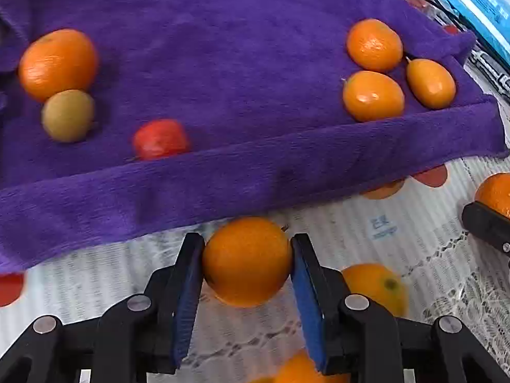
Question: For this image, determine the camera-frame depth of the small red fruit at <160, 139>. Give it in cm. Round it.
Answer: 12 cm

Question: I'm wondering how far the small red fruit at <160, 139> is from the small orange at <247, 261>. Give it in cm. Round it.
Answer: 6 cm

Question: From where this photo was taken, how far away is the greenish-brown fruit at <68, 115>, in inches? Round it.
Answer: 5 in

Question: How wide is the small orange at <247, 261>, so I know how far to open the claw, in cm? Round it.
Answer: 3 cm

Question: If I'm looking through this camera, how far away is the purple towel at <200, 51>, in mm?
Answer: 189 mm

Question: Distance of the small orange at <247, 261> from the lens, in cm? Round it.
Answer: 10 cm

